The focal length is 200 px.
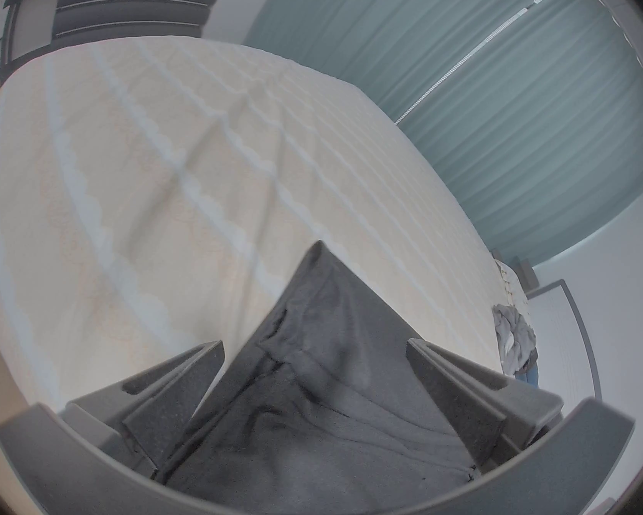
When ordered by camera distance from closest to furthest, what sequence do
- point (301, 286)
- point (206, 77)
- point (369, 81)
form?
point (301, 286) < point (206, 77) < point (369, 81)

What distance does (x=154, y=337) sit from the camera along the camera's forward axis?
0.081 m

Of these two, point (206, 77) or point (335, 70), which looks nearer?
point (206, 77)

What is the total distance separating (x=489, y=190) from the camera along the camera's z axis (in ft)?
3.852

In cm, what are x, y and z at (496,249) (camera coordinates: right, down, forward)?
(151.0, -5.2, 138.9)

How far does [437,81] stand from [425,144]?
454mm

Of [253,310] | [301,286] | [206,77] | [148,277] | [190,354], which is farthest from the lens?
[206,77]

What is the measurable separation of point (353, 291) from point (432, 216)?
0.434 meters

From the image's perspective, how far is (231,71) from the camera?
0.231m

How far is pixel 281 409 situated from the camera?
0.322ft

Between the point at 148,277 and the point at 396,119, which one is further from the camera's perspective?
the point at 396,119

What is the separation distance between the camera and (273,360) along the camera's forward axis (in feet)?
0.376

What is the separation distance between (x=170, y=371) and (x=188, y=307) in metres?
0.049

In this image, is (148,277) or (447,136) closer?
(148,277)

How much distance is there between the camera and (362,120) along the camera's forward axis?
1.722ft

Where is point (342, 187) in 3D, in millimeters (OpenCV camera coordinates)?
(28, -93, 256)

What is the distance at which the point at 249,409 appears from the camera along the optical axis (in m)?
0.091

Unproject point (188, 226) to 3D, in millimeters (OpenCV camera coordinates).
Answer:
(-89, -20, 116)

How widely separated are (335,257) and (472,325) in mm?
394

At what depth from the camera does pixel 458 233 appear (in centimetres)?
61.9

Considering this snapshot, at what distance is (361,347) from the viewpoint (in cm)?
15.0

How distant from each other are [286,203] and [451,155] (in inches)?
60.89

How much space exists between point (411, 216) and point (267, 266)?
13.02 inches
